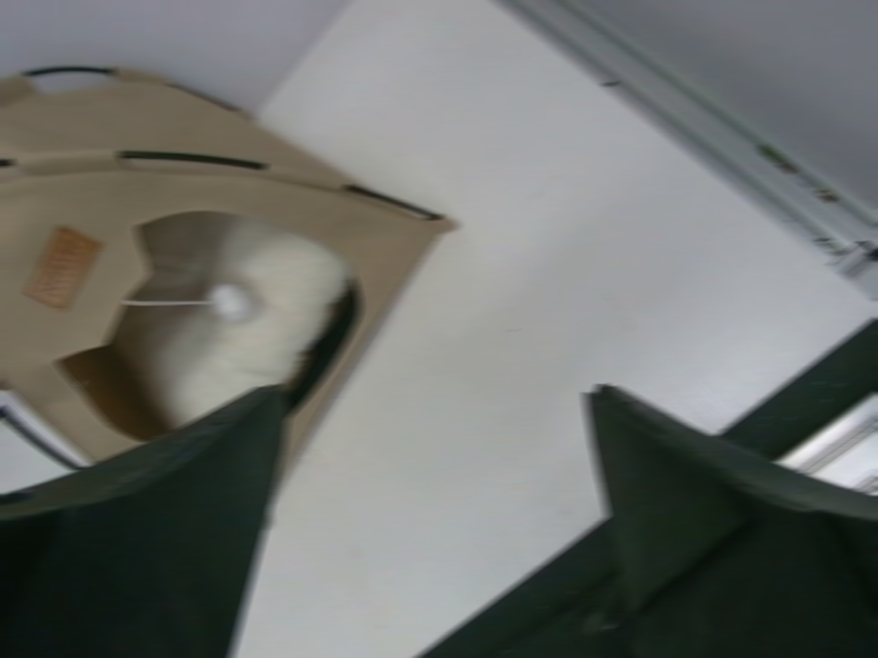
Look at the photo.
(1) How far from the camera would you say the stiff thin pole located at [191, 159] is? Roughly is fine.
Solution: 40 cm
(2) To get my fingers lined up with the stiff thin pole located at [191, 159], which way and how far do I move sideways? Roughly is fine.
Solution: 19 cm to the left
